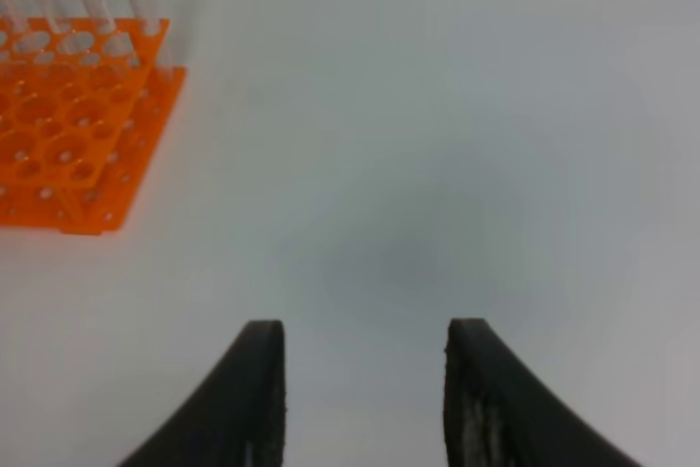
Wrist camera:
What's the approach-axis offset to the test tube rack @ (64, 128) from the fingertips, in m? It's 0.336 m.
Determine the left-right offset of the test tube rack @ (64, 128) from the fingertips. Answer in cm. 17.7 cm to the left, roughly.
